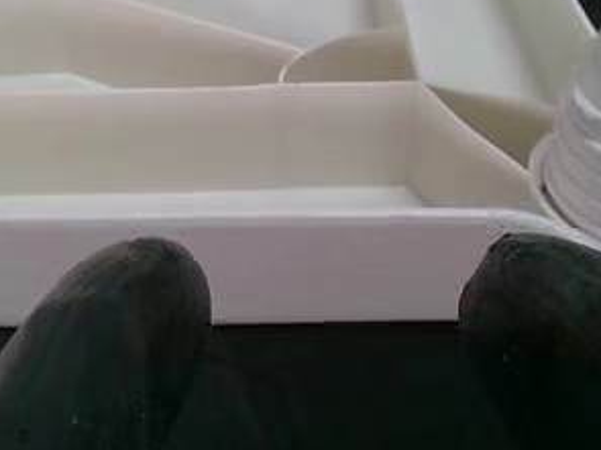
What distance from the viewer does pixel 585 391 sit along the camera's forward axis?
7.2cm

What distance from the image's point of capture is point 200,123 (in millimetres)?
179

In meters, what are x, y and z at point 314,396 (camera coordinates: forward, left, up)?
(0.162, -0.003, -0.033)

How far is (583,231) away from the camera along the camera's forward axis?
0.503 ft

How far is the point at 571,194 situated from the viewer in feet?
0.506

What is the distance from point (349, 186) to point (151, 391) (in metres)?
0.125

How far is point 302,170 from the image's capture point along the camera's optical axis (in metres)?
0.192

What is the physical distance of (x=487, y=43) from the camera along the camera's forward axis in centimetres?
23.8

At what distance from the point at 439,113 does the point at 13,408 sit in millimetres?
133

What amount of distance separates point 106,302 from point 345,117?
114 mm

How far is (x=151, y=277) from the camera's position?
0.088 metres

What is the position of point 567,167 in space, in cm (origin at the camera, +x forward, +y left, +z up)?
(15.5, -4.9, 1.0)

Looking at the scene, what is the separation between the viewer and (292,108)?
0.594 ft

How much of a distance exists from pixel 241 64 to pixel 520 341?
0.129m

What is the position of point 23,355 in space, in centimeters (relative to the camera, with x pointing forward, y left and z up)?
(6.8, 2.3, -1.1)

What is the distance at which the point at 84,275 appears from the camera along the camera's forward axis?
0.276 feet
